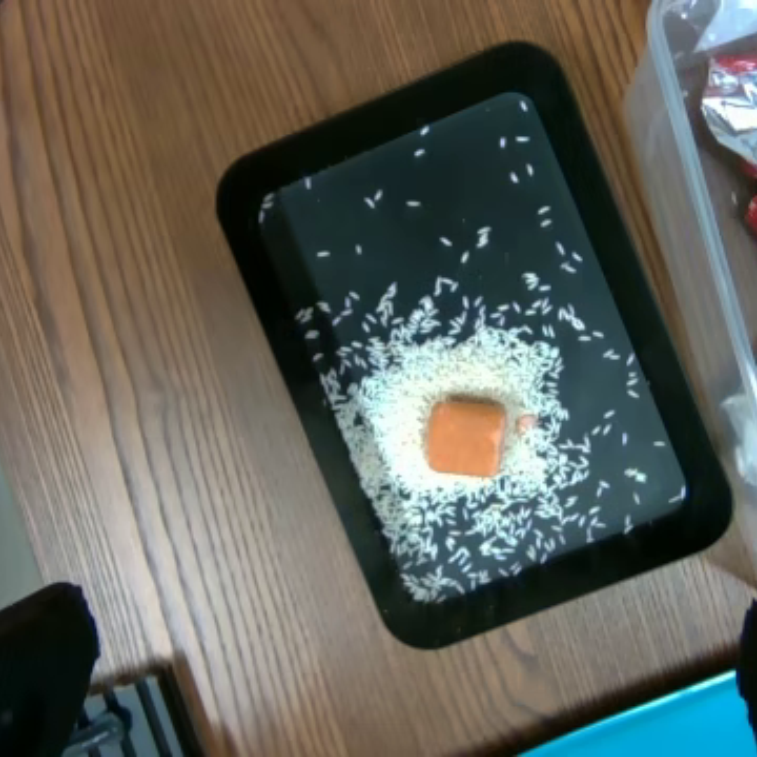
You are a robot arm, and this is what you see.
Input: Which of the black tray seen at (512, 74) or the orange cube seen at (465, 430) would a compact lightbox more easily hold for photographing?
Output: The orange cube.
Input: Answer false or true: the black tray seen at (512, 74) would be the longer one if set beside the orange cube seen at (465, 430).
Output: True.
